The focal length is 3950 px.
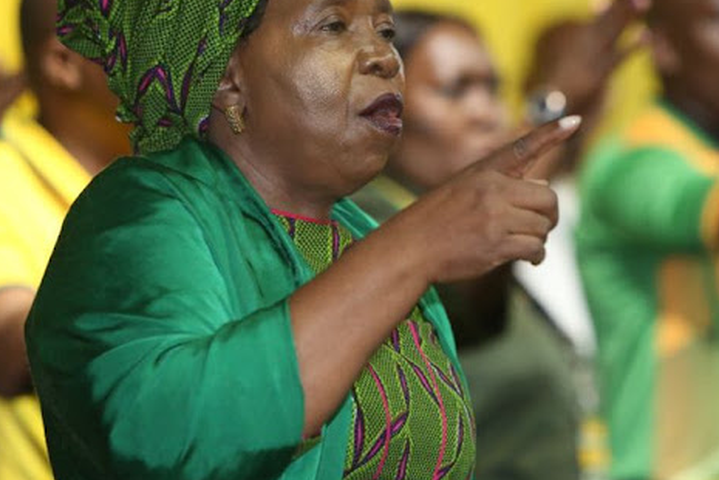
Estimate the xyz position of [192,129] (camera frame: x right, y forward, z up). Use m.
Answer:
(-0.17, 3.92, 0.11)

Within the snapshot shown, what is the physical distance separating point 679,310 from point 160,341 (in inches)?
180

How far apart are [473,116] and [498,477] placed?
3.52 feet

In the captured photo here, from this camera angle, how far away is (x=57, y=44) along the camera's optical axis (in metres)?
6.17

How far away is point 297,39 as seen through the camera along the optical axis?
12.8ft

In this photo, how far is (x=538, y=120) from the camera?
23.7ft

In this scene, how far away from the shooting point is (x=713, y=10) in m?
8.43

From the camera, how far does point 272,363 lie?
3.40 meters

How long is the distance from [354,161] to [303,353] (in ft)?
1.74

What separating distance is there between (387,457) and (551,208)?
31cm

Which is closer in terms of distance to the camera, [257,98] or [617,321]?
[257,98]

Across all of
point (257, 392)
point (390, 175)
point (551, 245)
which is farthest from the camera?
point (551, 245)

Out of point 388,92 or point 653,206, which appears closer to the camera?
point 388,92

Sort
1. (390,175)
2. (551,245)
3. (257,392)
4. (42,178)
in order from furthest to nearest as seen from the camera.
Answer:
(551,245)
(390,175)
(42,178)
(257,392)

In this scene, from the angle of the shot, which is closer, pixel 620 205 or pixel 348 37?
pixel 348 37

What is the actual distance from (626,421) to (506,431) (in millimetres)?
1134

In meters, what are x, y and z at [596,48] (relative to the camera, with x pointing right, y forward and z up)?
(0.43, 7.11, 0.34)

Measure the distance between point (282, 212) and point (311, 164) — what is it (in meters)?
0.09

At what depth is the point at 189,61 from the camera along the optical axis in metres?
3.84

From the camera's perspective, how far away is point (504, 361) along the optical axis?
6960mm

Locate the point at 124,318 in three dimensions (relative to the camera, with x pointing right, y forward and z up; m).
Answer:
(-0.21, 3.49, -0.07)

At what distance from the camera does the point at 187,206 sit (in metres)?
3.67

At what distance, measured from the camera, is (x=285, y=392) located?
3.40 m
